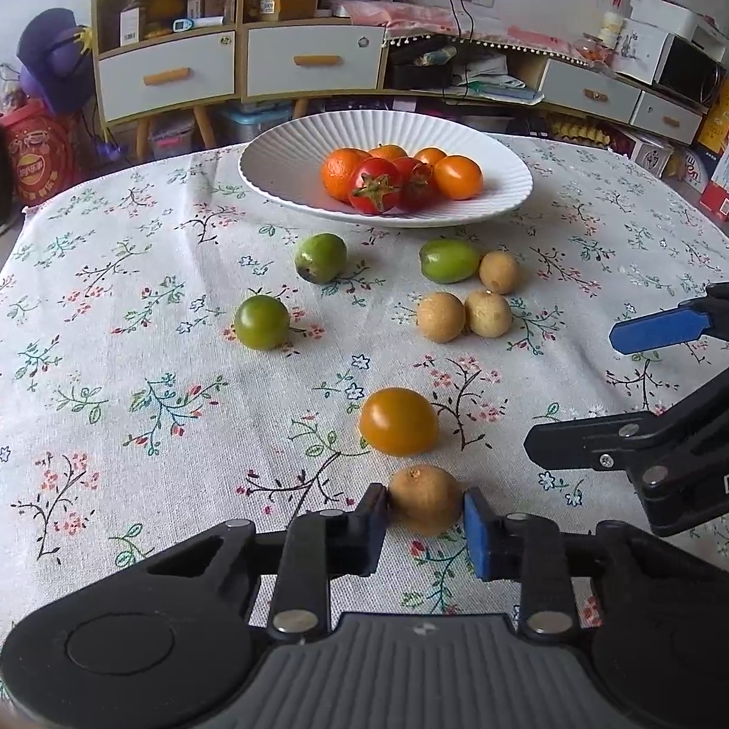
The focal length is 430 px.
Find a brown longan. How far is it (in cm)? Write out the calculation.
Pixel: (426, 499)
Edges: (419, 464), (436, 534)
Size in pixels = sqrt((436 - 419)^2 + (534 - 464)^2) = 72 px
Real size: about 2.6 cm
Distance = focal length * real size / size in pixels = 430 * 2.6 / 72 = 15.5 cm
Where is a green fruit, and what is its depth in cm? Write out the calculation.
Pixel: (449, 260)
Edges: (420, 261), (481, 261)
Size in pixels = 481 - 420 = 61 px
Real size: about 3.5 cm
Distance = focal length * real size / size in pixels = 430 * 3.5 / 61 = 24.7 cm
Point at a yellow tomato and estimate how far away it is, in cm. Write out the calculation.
Pixel: (399, 422)
Edges: (358, 422), (438, 422)
Size in pixels = 438 - 358 = 80 px
Real size: about 3.2 cm
Distance = focal length * real size / size in pixels = 430 * 3.2 / 80 = 17.2 cm
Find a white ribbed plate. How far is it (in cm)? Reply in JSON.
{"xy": [298, 146], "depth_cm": 29.0}
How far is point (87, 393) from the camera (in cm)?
17.0
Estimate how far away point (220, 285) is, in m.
0.225
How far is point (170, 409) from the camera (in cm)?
17.4
